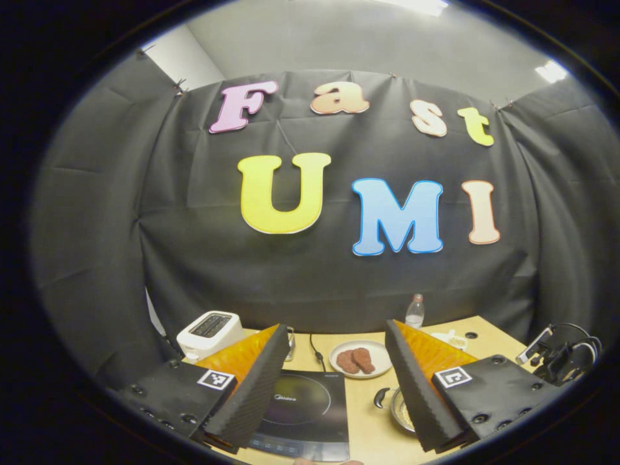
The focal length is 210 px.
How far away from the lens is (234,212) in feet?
2.319

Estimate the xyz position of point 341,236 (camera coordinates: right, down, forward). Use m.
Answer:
(0.105, 0.016, 0.690)

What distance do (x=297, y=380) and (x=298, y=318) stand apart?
0.336 m

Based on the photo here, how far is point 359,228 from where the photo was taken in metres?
0.684

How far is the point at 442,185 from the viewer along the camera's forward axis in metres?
0.650

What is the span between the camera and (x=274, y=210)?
70.5cm

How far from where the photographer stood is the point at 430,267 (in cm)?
66.0

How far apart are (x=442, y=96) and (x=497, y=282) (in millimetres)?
1060

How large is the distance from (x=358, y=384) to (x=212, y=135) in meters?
1.134

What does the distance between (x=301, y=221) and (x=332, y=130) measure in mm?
414

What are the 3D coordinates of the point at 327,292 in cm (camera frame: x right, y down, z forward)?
(5.8, 24.7, 71.1)

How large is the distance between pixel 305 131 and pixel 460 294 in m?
0.968

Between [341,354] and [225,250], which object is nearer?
[341,354]

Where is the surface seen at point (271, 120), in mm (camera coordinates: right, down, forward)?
(-168, -511, 713)

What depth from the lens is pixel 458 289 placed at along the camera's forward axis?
0.645 metres

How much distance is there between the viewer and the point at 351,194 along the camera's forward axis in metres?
0.685

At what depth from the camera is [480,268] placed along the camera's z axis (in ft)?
2.065

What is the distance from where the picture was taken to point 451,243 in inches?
25.44

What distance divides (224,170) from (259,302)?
1.920 ft

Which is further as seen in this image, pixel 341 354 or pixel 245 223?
pixel 245 223
